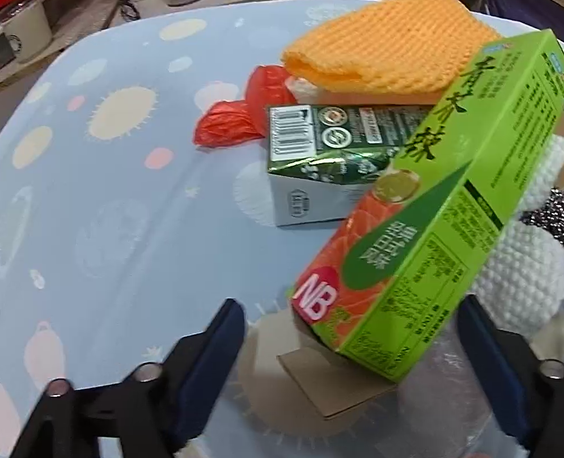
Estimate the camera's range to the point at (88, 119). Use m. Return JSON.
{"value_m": 0.252}
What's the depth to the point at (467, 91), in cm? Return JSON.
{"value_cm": 11.2}
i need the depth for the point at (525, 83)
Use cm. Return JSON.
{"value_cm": 9.2}
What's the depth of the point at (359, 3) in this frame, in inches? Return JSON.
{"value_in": 12.7}
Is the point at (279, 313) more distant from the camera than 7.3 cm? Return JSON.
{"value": true}
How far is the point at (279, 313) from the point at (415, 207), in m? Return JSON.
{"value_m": 0.083}
